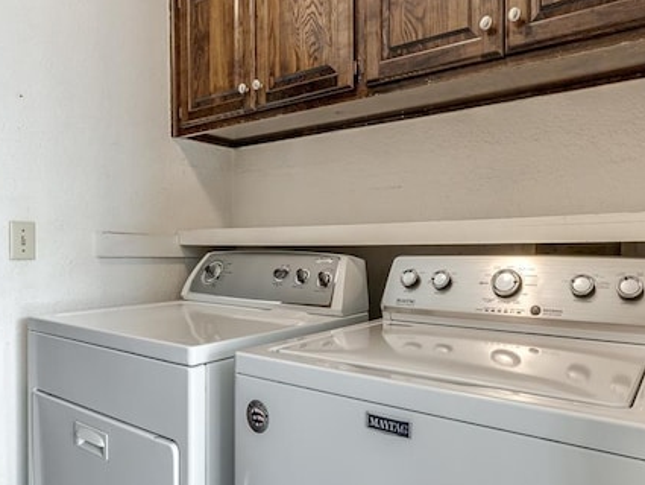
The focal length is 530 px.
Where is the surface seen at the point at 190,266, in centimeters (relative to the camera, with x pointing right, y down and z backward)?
(-52, 10, -208)

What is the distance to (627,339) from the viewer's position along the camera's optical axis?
43.5 inches

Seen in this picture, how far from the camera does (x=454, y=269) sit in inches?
53.9

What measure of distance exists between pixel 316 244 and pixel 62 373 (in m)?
0.82

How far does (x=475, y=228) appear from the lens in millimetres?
1383

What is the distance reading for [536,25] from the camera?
1264 millimetres

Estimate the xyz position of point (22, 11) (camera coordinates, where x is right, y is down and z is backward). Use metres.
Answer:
(-0.89, -0.67, -1.61)

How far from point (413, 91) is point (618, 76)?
0.53 metres

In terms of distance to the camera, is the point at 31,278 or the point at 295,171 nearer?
the point at 31,278

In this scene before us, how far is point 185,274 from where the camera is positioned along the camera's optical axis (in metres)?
2.06

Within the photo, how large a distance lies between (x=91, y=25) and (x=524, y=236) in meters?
1.51

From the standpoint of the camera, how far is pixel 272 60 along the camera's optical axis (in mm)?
1713

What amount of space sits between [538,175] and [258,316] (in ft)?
2.98

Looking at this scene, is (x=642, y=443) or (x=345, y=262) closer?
(x=642, y=443)

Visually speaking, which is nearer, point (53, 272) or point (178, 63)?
point (53, 272)

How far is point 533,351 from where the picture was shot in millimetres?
1038

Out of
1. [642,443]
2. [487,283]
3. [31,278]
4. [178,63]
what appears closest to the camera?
[642,443]

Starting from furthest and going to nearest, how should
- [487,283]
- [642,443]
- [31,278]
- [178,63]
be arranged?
[178,63]
[31,278]
[487,283]
[642,443]

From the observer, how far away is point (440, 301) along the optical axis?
1.35m

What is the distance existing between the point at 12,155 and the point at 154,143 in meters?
0.51

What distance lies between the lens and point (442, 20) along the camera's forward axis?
1395mm

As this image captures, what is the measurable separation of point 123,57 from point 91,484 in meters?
1.38

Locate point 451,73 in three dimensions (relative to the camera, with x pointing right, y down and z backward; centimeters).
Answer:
(33, -43, -141)
